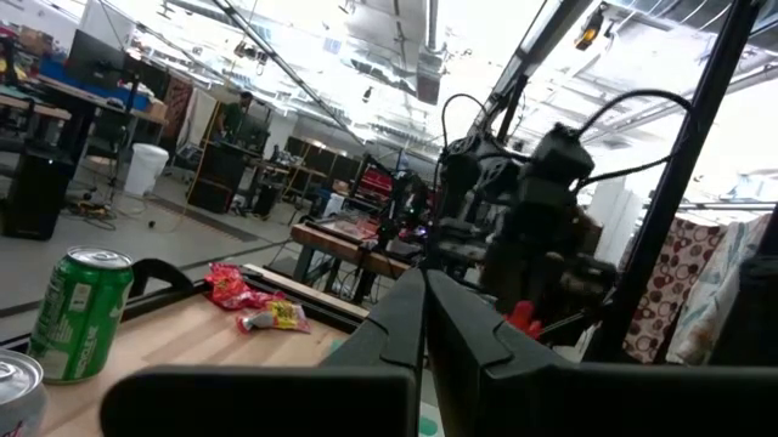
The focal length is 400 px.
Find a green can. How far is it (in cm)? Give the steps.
Position in the image: (83, 312)
Edge pixels: (52, 383), (106, 249)
Size in the image = sqrt((106 - 52)^2 + (383 - 249)^2) = 144 px
Physical size: about 13.0 cm
Depth = focal length * physical size / size in the image = 400 * 13.0 / 144 = 36.1 cm
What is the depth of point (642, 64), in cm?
332.7
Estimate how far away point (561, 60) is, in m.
3.65
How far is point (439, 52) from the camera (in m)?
4.45
